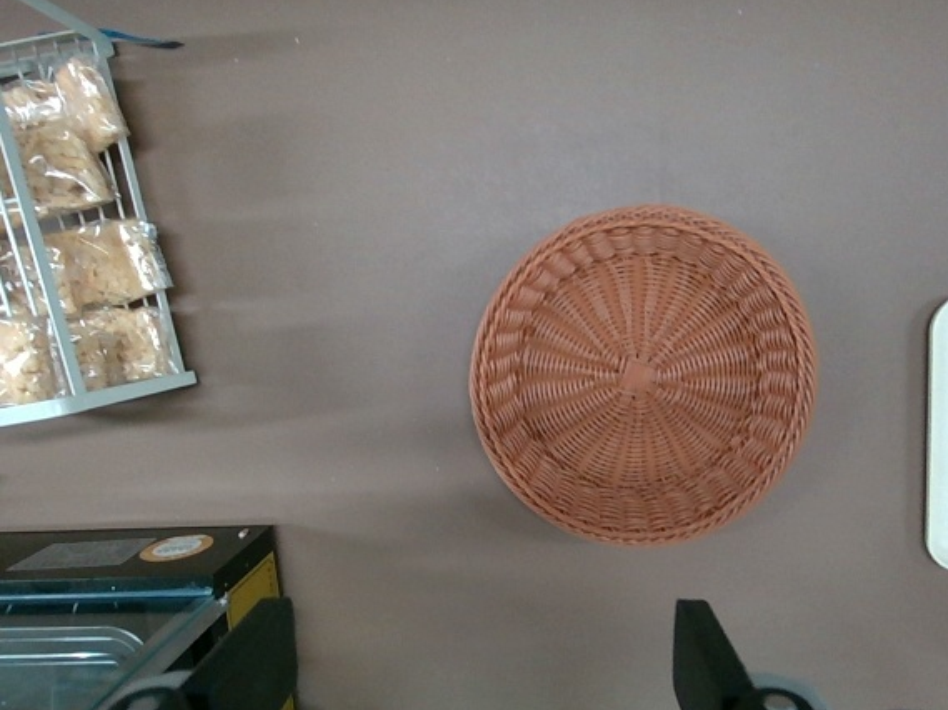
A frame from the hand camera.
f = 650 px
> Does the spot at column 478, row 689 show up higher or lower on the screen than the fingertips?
lower
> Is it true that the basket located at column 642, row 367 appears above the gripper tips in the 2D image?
yes
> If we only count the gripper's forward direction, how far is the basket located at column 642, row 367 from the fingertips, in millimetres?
435
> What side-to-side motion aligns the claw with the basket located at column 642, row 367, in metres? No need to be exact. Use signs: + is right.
+0.11
